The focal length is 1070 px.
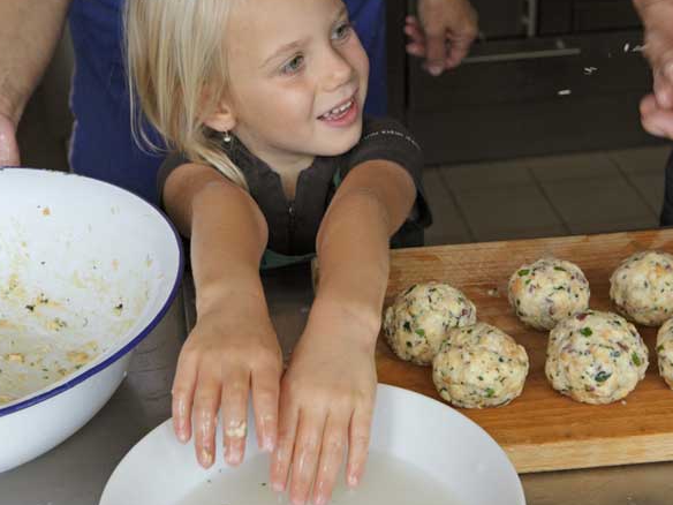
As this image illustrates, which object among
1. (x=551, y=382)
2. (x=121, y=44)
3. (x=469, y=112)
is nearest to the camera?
(x=551, y=382)

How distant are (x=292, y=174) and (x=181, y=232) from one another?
199mm

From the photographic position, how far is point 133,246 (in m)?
1.12

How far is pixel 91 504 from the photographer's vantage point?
0.96 metres

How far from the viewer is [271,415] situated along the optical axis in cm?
89

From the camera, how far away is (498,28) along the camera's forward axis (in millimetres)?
3238

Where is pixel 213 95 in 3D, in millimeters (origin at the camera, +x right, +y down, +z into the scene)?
(-158, -202, 1361)

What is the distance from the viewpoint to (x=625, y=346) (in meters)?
1.02

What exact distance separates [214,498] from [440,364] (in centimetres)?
25

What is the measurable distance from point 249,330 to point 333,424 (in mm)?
123

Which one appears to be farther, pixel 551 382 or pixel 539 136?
pixel 539 136

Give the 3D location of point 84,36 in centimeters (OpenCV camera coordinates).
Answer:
(-40, -35, 168)

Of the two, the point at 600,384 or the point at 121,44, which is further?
the point at 121,44

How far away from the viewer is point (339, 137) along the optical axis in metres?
1.34

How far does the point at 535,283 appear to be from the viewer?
1.12m

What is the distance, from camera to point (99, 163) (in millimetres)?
1712

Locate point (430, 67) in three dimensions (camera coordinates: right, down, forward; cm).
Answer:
(15, -30, 174)

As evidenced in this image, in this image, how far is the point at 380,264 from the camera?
110 cm

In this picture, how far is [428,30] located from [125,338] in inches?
38.3

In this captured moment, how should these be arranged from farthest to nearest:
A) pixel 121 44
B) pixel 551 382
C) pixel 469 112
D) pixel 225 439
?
1. pixel 469 112
2. pixel 121 44
3. pixel 551 382
4. pixel 225 439

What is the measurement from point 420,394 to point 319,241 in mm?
264

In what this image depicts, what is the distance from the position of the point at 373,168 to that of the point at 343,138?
5cm

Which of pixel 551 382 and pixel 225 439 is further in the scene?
pixel 551 382
